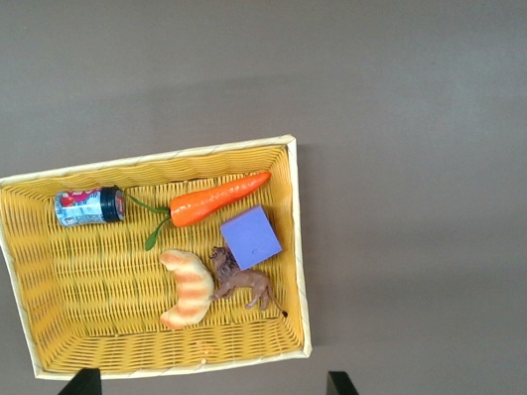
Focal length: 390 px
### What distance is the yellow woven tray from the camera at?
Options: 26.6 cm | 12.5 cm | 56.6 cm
56.6 cm

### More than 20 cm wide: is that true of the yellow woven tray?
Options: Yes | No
Yes

